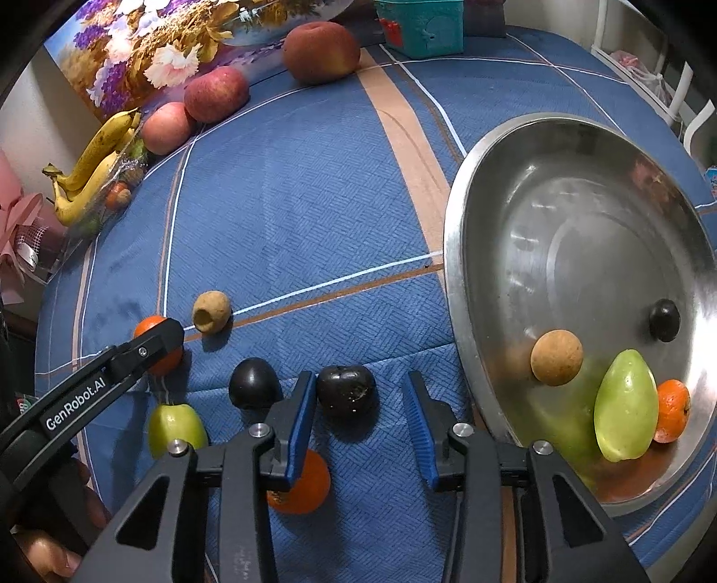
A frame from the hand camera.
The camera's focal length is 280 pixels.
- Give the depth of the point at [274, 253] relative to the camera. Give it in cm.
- 15.7 centimeters.
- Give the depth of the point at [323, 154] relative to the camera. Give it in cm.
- 16.8 centimeters.
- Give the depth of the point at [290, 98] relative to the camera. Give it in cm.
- 20.4 centimeters.
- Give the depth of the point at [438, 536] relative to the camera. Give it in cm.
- 9.8 centimeters.
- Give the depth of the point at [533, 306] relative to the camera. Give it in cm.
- 11.8 centimeters.
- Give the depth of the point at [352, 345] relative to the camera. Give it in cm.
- 13.4 centimeters.
